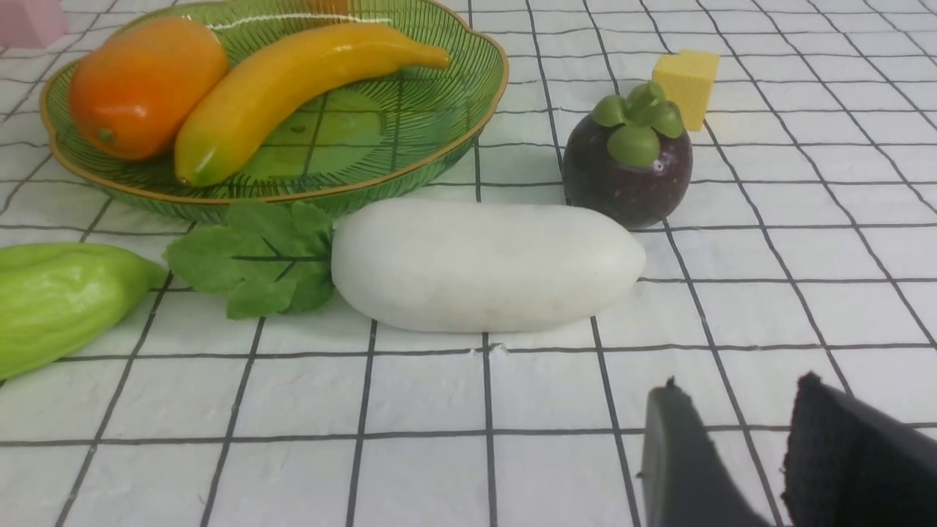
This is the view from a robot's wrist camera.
Tell me the width of the radish in the real world. Give it in inches. No need to be exact.
Approximately 2 in
Need to know how long the radish is before moving on. Give it in inches. No need to be exact.
Approximately 8 in
please estimate depth for the radish
Give it in inches. No need to be exact.
Approximately 10 in
